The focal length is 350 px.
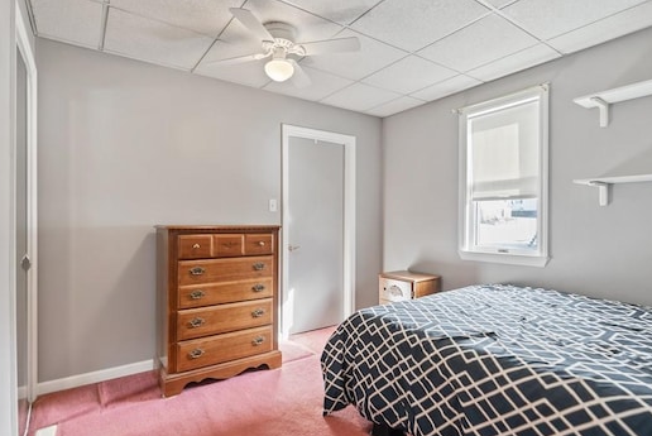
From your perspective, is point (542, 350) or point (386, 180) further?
point (386, 180)

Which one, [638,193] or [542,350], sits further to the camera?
[638,193]

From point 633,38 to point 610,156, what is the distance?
777 mm

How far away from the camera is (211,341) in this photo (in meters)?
2.57

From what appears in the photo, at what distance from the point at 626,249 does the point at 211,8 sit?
3.11 metres

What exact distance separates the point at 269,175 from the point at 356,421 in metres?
2.27

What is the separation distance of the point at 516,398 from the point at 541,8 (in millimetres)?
2172

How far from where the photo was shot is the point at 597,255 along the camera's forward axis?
8.35ft

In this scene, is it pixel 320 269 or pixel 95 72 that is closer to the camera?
pixel 95 72

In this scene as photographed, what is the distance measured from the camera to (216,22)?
227 cm

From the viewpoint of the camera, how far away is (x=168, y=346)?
7.95 feet

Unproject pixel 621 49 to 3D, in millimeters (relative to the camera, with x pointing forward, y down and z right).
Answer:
(2463, -1150, 2024)

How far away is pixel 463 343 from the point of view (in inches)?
63.7

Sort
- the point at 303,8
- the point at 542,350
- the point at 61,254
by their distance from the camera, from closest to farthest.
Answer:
the point at 542,350
the point at 303,8
the point at 61,254

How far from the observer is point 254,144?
11.1 ft

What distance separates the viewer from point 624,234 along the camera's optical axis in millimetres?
2414

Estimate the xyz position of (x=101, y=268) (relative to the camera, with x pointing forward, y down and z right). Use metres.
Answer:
(2.64, 0.39, -1.71)

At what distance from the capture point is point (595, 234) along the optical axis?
2549 millimetres

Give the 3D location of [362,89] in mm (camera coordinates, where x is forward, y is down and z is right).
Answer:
(3407, -1233, 344)

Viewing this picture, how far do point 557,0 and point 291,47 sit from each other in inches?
62.9

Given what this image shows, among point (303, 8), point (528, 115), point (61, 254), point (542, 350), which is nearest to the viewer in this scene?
point (542, 350)

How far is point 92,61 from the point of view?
104 inches

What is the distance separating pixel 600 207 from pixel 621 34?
1171 millimetres
